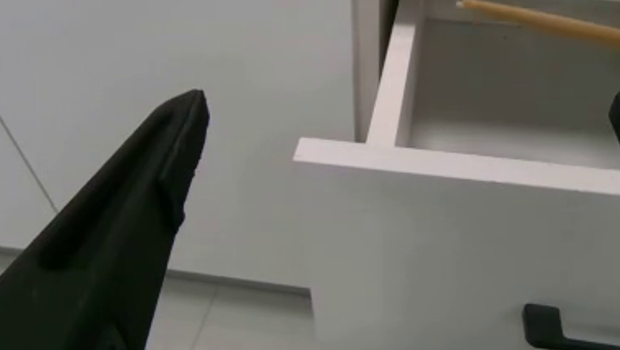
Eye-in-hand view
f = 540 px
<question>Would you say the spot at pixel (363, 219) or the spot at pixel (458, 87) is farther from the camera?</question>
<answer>The spot at pixel (458, 87)</answer>
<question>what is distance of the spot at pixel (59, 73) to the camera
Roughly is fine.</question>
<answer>Approx. 21 inches</answer>
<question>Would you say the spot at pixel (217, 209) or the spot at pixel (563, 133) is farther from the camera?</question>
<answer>The spot at pixel (217, 209)</answer>
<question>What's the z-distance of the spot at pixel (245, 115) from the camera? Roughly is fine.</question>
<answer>Approx. 20 inches</answer>
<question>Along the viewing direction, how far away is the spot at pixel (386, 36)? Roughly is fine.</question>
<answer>Approx. 18 inches</answer>
